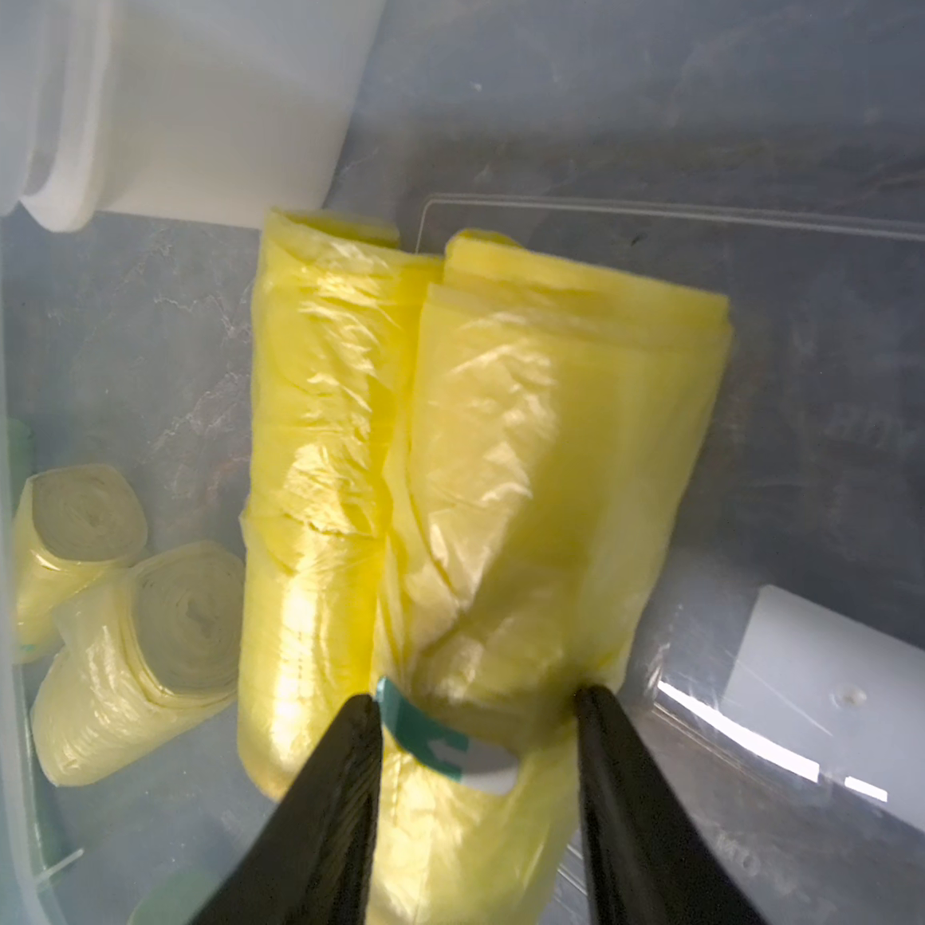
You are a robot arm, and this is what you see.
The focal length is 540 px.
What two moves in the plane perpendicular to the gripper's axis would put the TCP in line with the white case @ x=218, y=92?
left: 5.9 centimeters and up: 9.8 centimeters
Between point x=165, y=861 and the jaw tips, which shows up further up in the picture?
the jaw tips
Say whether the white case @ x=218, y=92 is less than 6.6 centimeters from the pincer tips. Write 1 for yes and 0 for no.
0
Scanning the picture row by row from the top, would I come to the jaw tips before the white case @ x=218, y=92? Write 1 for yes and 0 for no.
0
